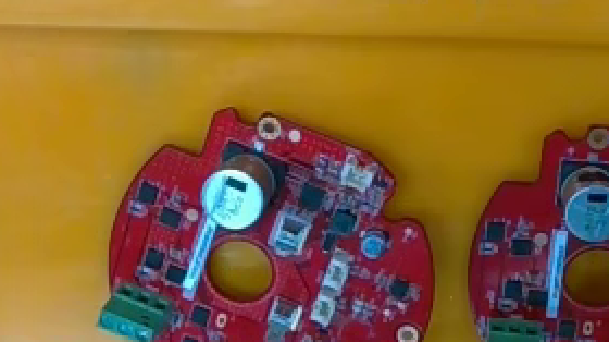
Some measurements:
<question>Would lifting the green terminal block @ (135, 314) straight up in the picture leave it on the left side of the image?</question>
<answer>Yes</answer>
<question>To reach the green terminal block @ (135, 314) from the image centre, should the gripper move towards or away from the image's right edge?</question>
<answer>Away from</answer>
